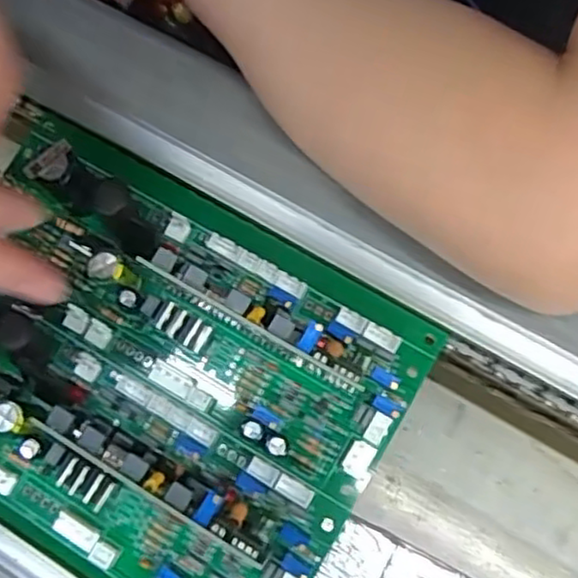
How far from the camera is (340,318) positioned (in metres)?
0.240

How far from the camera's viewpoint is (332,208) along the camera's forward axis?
9.71 inches

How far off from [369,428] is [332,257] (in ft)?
0.210

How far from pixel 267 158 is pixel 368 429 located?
104mm

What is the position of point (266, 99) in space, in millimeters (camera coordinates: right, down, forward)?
(-8, -68, 249)

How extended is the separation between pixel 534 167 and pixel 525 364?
8.4 cm

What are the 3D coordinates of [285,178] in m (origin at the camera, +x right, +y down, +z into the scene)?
(-0.001, -0.040, 0.251)

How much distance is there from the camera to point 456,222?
0.653 feet

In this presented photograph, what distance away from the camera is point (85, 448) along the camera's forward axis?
20.8 centimetres

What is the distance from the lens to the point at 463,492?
0.327 metres

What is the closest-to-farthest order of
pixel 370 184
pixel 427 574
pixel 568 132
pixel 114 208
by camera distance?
pixel 568 132, pixel 370 184, pixel 114 208, pixel 427 574

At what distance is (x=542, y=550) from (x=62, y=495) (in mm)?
220

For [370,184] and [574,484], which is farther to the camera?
[574,484]

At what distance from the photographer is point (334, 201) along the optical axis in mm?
247

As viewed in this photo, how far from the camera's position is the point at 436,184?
0.199 meters

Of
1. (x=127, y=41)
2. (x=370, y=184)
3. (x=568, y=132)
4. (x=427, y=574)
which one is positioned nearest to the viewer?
(x=568, y=132)

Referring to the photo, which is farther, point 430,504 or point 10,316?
point 430,504

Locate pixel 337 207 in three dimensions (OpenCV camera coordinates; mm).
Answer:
(17, -29, 246)

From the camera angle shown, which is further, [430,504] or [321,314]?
[430,504]

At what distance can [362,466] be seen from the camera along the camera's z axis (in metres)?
0.227

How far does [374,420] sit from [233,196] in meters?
0.097

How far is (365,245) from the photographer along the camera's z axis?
244 millimetres

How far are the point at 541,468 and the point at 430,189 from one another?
19.0 cm
